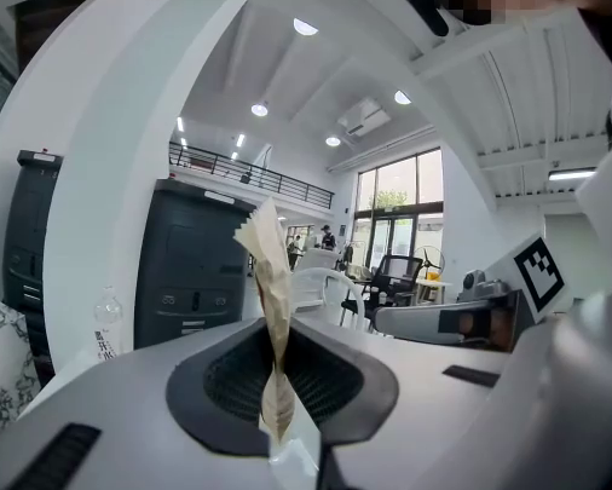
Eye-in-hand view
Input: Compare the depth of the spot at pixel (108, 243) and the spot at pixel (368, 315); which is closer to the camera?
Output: the spot at pixel (108, 243)
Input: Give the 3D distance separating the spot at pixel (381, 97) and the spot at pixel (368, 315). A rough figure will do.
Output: 5.4 m
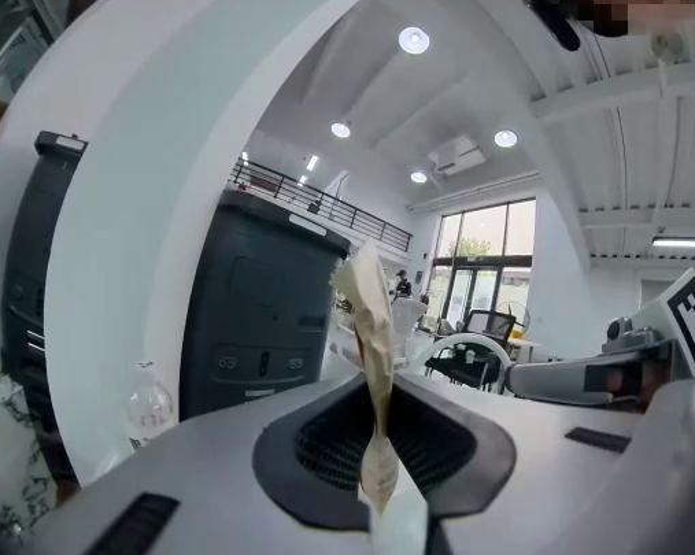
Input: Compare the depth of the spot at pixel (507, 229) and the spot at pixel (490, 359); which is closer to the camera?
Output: the spot at pixel (490, 359)
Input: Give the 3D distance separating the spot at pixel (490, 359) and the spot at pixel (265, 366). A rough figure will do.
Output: 1.4 m
